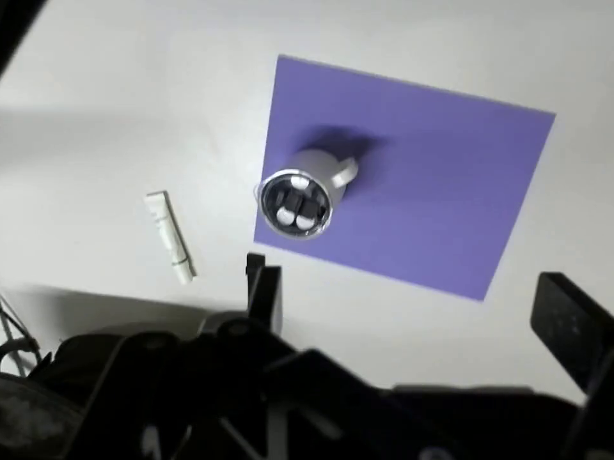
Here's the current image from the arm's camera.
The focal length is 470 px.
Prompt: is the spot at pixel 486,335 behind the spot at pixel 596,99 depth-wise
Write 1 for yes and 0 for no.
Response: 1

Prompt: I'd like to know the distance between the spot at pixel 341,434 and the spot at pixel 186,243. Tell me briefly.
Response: That's roughly 25.5 inches.

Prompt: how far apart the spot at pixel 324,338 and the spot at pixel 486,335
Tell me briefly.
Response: Close to 9.2 inches.

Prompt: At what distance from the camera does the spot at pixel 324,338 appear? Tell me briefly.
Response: Estimated at 28.0 inches.

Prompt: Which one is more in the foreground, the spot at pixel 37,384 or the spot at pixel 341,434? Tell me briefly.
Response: That's the spot at pixel 341,434.

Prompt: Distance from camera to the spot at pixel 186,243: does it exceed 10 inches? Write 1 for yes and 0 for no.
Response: 1

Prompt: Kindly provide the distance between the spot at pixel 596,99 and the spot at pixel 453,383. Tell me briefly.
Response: About 16.8 inches apart.

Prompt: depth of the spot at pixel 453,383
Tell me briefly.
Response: That's 27.2 inches.

